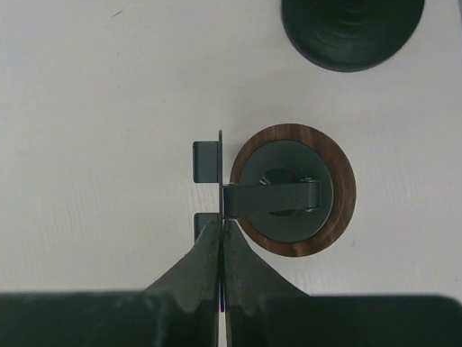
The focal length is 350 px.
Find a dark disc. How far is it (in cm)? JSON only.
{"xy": [348, 15], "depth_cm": 27.5}
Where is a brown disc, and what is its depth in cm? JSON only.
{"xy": [304, 134], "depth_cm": 23.4}
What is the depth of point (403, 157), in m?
0.283
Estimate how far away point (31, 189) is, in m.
0.326
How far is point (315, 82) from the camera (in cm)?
29.1
